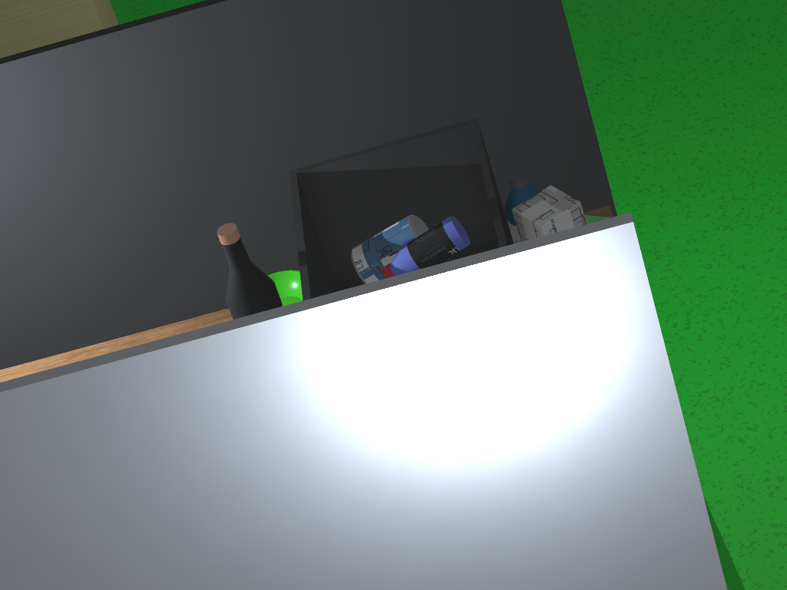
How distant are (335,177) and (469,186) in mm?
209

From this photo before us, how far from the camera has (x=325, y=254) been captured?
3.765m

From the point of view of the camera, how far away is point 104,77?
3786mm

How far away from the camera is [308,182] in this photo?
3687 millimetres

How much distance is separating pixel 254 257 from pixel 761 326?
3.348ft

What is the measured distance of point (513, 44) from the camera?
150.00 inches

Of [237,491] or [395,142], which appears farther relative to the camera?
[395,142]

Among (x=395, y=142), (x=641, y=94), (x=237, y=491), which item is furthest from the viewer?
(x=641, y=94)

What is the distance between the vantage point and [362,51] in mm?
3795

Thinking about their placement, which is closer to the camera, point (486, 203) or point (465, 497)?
point (465, 497)

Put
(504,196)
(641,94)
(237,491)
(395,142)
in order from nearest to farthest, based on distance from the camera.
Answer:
(237,491), (395,142), (504,196), (641,94)

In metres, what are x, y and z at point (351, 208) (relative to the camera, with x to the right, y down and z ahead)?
(-0.065, -0.134, 3.721)

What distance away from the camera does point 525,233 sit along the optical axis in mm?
3497

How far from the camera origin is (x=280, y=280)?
3.809 meters

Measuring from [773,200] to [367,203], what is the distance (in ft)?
4.263

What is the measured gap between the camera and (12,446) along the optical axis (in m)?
2.880

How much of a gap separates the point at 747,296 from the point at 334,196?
112.7cm

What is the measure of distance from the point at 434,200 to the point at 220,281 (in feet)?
1.572

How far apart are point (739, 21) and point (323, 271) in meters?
1.962

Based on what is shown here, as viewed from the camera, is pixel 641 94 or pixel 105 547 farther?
pixel 641 94

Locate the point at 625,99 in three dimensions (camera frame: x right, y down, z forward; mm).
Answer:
(502, -423, 5189)

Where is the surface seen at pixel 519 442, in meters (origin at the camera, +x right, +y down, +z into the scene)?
(0.154, 0.180, 2.939)

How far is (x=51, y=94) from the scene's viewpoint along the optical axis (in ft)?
12.449
